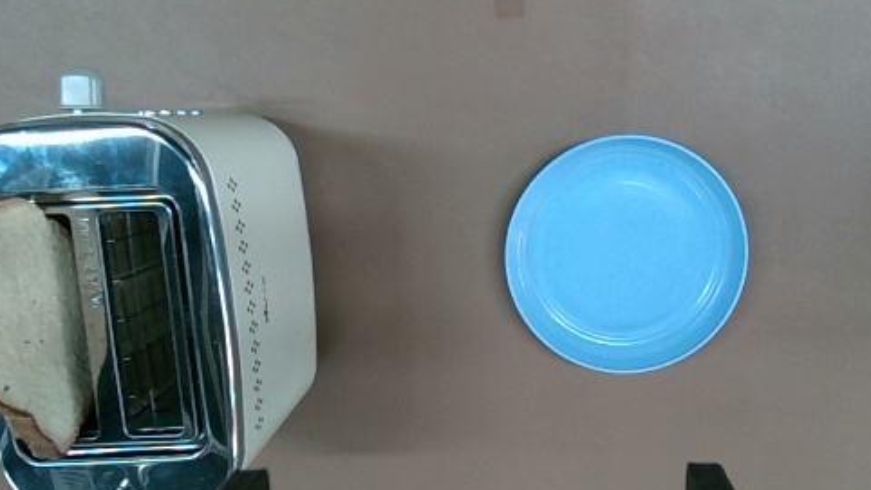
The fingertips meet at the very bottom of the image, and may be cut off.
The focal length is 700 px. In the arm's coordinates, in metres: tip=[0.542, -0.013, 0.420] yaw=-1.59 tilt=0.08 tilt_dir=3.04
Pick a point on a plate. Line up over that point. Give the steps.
Plate: at (627, 228)
Going straight down, the gripper lands at: (518, 212)
Offset right in the image ≈ 0.090 m
Offset up in the image ≈ -0.017 m
Image right, in the arm's axes = (cos(yaw), sin(yaw)) = (cos(-1.59), sin(-1.59)) = (-0.019, -1.000)
Image up, in the arm's axes = (-sin(yaw), cos(yaw)) = (1.000, -0.019)
Move = offset right * image right + offset up * image up = 0.090 * (-0.019, -1.000) + (-0.017) * (1.000, -0.019) = (-0.019, -0.090) m
Goal = tip + move = (0.542, -0.013) + (-0.019, -0.090) = (0.523, -0.103) m
Distance to move = sqrt((-0.019)^2 + (-0.090)^2) = 0.092 m
Lined up before the move (within 0.02 m)? 0.092 >= 0.02, so no
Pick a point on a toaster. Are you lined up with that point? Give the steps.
Toaster: at (179, 205)
Going straight down, the gripper lands at: (518, 212)
Offset right in the image ≈ -0.193 m
Offset up in the image ≈ 0.034 m
Image right, in the arm's axes = (cos(yaw), sin(yaw)) = (cos(-1.59), sin(-1.59)) = (-0.019, -1.000)
Image up, in the arm's axes = (-sin(yaw), cos(yaw)) = (1.000, -0.019)
Move = offset right * image right + offset up * image up = -0.193 * (-0.019, -1.000) + 0.034 * (1.000, -0.019) = (0.038, 0.192) m
Goal = tip + move = (0.542, -0.013) + (0.038, 0.192) = (0.580, 0.179) m
Distance to move = sqrt(0.038^2 + 0.192^2) = 0.196 m
Lined up (within 0.02 m)? 0.196 >= 0.02, so no
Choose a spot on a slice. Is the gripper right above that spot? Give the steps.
Slice: at (13, 326)
Going straight down, the gripper lands at: (518, 212)
Offset right in the image ≈ -0.273 m
Offset up in the image ≈ -0.026 m
Image right, in the arm's axes = (cos(yaw), sin(yaw)) = (cos(-1.59), sin(-1.59)) = (-0.019, -1.000)
Image up, in the arm's axes = (-sin(yaw), cos(yaw)) = (1.000, -0.019)
Move = offset right * image right + offset up * image up = -0.273 * (-0.019, -1.000) + (-0.026) * (1.000, -0.019) = (-0.021, 0.273) m
Goal = tip + move = (0.542, -0.013) + (-0.021, 0.273) = (0.521, 0.260) m
Distance to move = sqrt((-0.021)^2 + 0.273^2) = 0.274 m
Lined up (within 0.02 m)? 0.274 >= 0.02, so no
